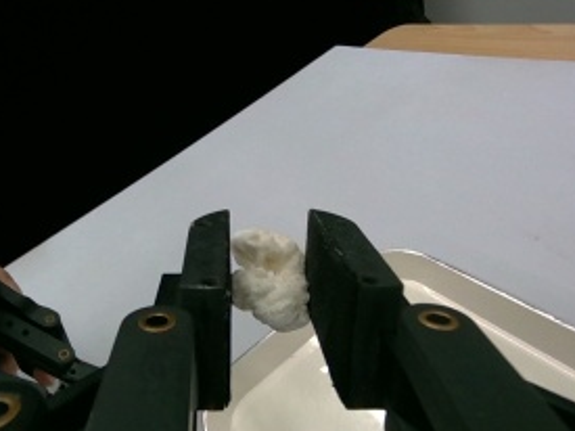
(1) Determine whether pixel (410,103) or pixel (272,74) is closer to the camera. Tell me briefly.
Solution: It looks like pixel (410,103) is nearer.
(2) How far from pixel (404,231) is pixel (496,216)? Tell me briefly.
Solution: 52 mm
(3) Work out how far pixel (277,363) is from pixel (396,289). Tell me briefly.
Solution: It comes to 194 mm.
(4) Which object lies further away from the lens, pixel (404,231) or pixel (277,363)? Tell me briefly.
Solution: Pixel (404,231) is more distant.
